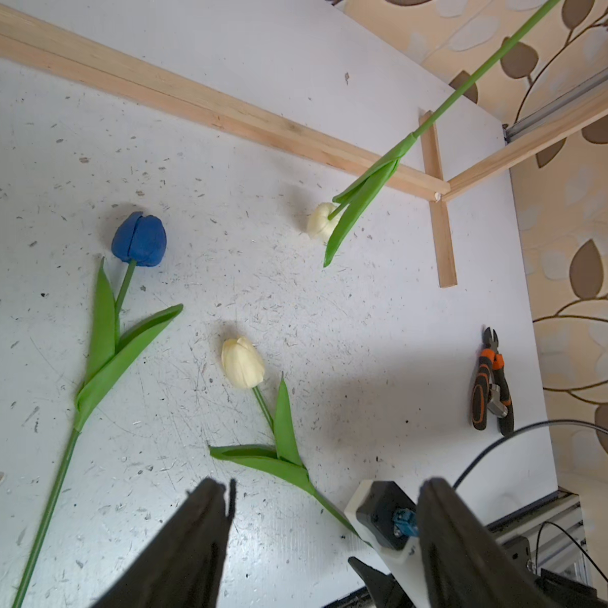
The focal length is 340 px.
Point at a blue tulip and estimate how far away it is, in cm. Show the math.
Position in the image: (140, 247)
Edge pixels: (133, 261), (149, 214)
Size in the image = sqrt((149 - 133)**2 + (261 - 214)**2) = 50 px
True size ~ 3.8 cm
Distance = focal length * true size / size in the image = 340 * 3.8 / 50 = 25.8 cm
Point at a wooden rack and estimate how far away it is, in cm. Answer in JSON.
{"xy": [437, 210], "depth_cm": 53.2}
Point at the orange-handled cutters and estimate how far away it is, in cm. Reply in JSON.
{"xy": [493, 384], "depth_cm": 52.9}
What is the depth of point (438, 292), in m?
0.516
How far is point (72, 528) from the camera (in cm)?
23.8
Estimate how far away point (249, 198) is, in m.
0.363
